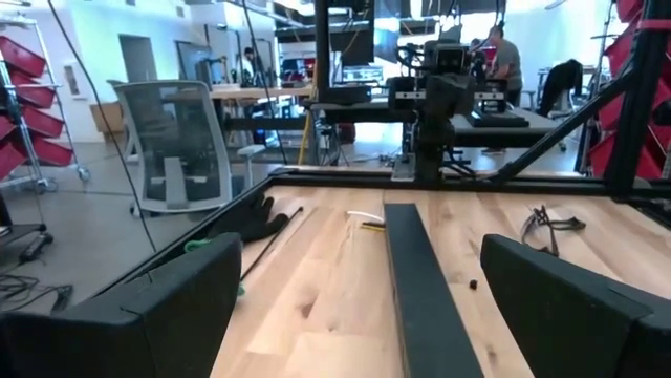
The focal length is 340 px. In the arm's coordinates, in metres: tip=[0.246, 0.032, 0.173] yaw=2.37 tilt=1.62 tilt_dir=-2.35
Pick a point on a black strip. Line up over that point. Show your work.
Black strip: pixel (436, 348)
Spot straight below the gripper: below the image
Offset right in the image ≈ 0.057 m
Offset up in the image ≈ 0.110 m
Image right, in the arm's axes = (cos(yaw), sin(yaw)) = (cos(2.37), sin(2.37)) = (-0.717, 0.697)
Image up, in the arm's axes = (-sin(yaw), cos(yaw)) = (-0.697, -0.717)
Move = offset right × image right + offset up × image up = 0.057 × (-0.717, 0.697) + 0.110 × (-0.697, -0.717) = (-0.118, -0.039) m
New position = tip + move = (0.246, 0.032) + (-0.118, -0.039) = (0.128, -0.007) m
Distance to move = √((-0.118)² + (-0.039)²) = 0.124 m
Lined up before moving (within 0.02 m)? 0.124 ≥ 0.02, so no
